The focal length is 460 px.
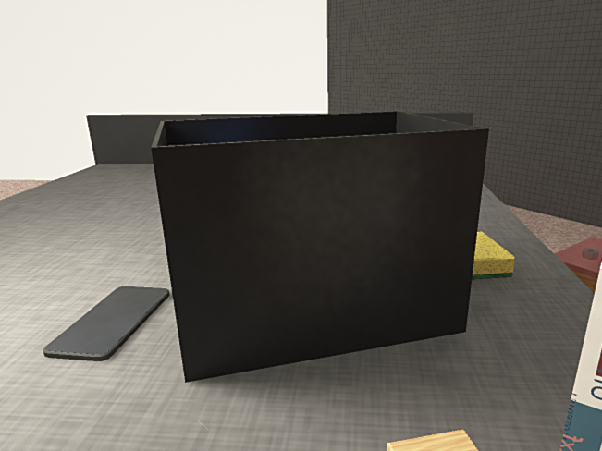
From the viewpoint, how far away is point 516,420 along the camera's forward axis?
37.0 cm

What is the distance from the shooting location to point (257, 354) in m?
0.445

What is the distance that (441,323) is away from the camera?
48.7 cm

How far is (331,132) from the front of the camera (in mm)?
597

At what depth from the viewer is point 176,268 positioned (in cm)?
40.0

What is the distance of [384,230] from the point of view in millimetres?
436

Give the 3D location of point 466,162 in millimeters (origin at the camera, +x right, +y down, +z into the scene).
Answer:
(157, -60, 434)

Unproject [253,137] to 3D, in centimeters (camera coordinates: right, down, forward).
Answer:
(-5.8, -10.8, 57.6)

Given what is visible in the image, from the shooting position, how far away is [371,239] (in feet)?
1.430

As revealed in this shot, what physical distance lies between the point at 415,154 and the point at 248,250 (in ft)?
0.572

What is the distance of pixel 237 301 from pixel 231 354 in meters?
0.056

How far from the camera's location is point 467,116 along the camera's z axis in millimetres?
1307

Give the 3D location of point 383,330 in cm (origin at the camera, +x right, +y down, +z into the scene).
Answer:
(8.5, 10.9, 47.2)

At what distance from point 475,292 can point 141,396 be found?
0.413 meters

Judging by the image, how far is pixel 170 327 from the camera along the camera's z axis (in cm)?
53.2
